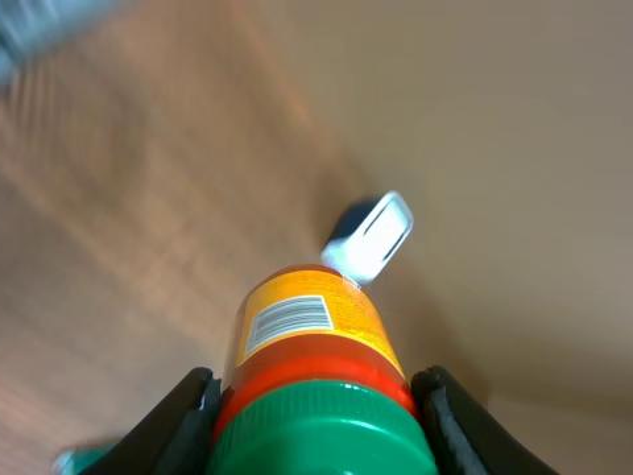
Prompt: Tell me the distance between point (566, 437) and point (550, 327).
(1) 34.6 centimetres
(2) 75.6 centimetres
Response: 1

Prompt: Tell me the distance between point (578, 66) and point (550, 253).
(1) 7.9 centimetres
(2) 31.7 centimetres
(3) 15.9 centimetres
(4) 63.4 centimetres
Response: 2

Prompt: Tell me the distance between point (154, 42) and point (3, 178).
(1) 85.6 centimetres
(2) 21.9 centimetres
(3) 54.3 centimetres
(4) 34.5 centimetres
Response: 2

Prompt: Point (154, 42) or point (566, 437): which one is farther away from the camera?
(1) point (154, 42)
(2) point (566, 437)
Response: 2

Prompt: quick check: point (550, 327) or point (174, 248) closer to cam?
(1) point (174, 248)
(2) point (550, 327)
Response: 1

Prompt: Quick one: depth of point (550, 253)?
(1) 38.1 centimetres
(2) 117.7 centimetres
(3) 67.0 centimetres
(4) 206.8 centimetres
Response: 3

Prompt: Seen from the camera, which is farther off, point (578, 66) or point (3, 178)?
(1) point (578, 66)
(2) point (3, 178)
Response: 1

